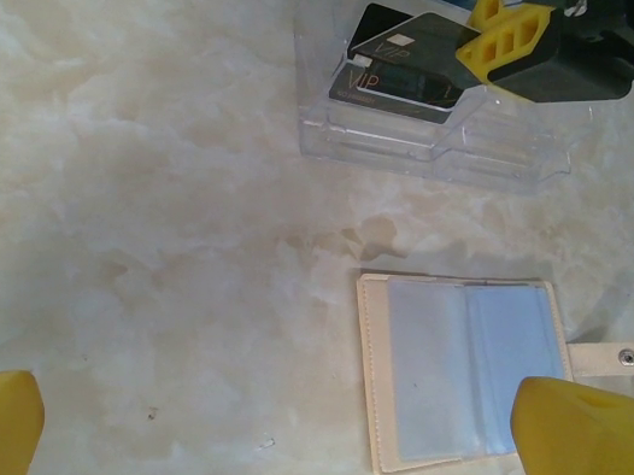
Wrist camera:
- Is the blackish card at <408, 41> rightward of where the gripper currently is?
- Yes.
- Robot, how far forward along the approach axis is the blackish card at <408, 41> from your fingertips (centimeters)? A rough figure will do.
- 19 cm.
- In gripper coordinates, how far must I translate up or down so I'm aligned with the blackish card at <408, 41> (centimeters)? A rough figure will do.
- 5 cm up.
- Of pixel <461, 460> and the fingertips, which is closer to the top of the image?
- The fingertips.
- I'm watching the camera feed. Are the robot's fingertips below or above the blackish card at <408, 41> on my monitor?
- Below.
